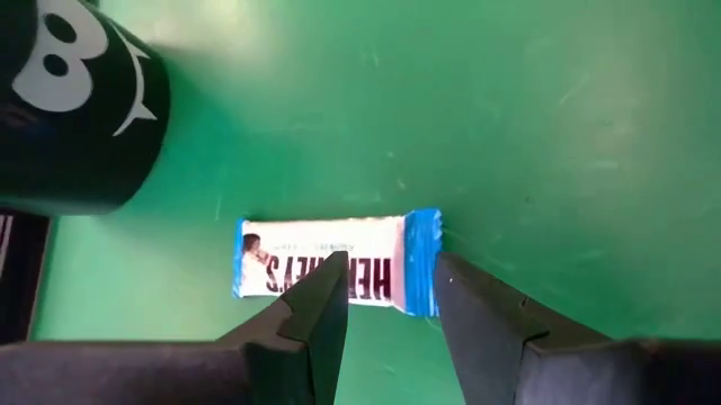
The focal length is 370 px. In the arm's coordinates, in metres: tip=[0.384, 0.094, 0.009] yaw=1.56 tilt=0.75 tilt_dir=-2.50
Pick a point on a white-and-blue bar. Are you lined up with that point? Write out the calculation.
White-and-blue bar: pixel (372, 248)
Spot straight below the gripper: (405, 269)
Offset right in the picture ≈ -0.011 m
Offset up in the picture ≈ 0.007 m
Picture right, in the arm's axes = (cos(yaw), sin(yaw)) = (cos(1.56), sin(1.56)) = (0.011, 1.000)
Picture up, in the arm's axes = (-sin(yaw), cos(yaw)) = (-1.000, 0.011)
Move = offset right · picture right + offset up · picture up = -0.011 · (0.011, 1.000) + 0.007 · (-1.000, 0.011) = (-0.007, -0.011) m
Goal = tip + move = (0.384, 0.094) + (-0.007, -0.011) = (0.377, 0.083) m
Length of the move = √((-0.007)² + (-0.011)²) = 0.013 m
Lined up (within 0.02 m)? 0.013 < 0.02, so yes
